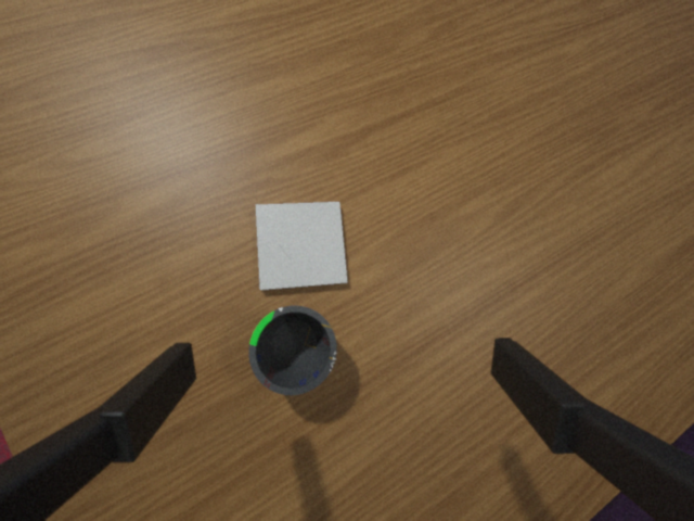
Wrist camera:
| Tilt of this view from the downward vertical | 13° |
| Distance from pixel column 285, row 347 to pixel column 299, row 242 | 7 centimeters |
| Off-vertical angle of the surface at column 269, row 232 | 90° |
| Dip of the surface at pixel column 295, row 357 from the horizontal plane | 0° |
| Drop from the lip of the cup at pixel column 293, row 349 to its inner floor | 3 centimeters |
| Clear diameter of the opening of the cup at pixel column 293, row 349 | 4 centimeters |
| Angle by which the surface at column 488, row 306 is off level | 0° |
